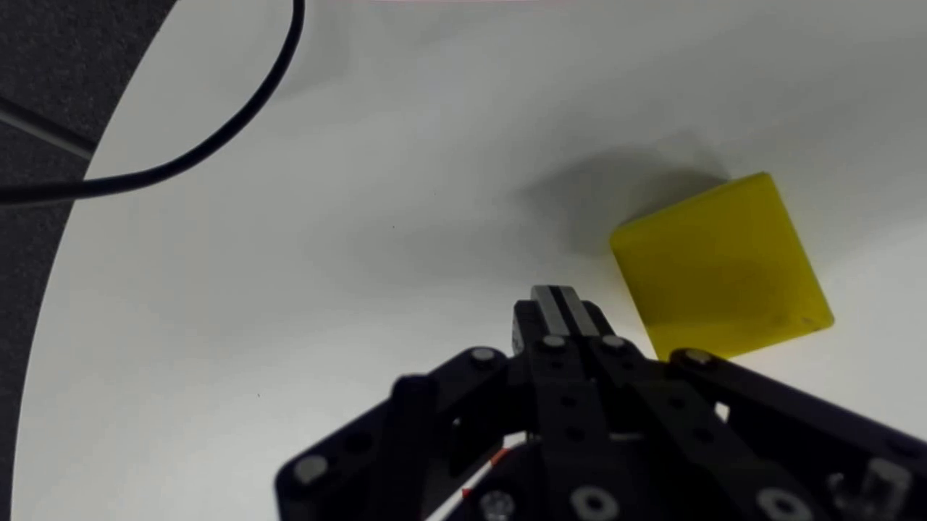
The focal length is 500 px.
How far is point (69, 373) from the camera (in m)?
0.33
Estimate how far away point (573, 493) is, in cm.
7.2
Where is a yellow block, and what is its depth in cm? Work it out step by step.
Pixel: (712, 259)
Edges: (688, 200), (750, 350)
Size in the image = √((750 - 688)² + (350 - 200)²) = 162 px
Actual size ≈ 5.0 cm
Distance from the camera = focal length · actual size / size in the image = 500 · 5.0 / 162 = 15.4 cm
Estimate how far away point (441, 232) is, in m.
0.23
